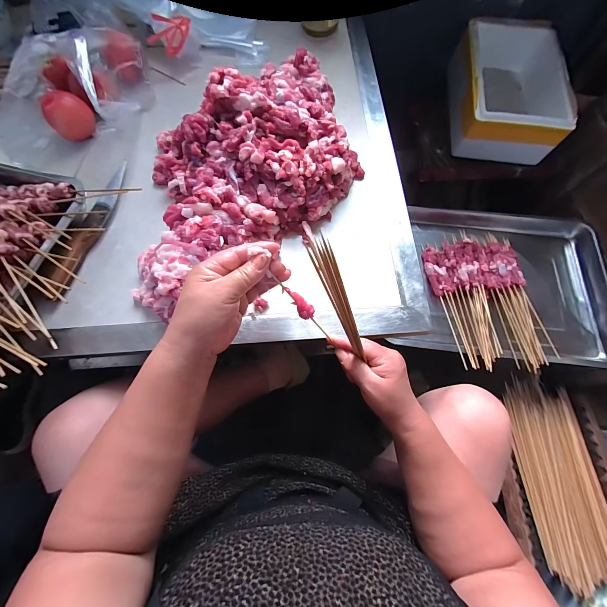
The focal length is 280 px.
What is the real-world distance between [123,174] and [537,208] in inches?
42.65

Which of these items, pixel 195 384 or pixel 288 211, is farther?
pixel 288 211

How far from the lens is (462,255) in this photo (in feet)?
1.967

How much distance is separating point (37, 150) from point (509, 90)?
1.115 meters

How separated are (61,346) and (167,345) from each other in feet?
0.705

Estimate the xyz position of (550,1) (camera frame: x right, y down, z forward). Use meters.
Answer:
(0.682, -0.835, 0.756)

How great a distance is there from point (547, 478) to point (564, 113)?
803mm

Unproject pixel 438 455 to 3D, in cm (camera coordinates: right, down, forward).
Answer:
(15.6, 17.5, 32.2)

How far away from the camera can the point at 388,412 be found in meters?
0.319

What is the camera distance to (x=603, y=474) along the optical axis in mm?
535

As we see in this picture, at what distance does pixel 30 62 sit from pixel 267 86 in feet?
1.165

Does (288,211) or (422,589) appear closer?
(422,589)

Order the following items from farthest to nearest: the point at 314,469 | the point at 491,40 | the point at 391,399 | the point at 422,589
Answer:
the point at 491,40 > the point at 314,469 > the point at 391,399 > the point at 422,589

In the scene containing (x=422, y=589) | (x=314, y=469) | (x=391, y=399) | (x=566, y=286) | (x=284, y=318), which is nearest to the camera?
(x=422, y=589)

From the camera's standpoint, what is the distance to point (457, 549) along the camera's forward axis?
299mm

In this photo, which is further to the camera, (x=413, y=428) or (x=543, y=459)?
(x=543, y=459)

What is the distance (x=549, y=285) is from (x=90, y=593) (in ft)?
2.766

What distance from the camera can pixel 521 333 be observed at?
530mm

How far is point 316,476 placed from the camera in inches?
16.15

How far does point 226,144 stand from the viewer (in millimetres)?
379

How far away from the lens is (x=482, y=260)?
59.2cm

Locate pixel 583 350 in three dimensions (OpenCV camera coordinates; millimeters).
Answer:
(577, 97, 573)

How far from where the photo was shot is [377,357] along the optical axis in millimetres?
328
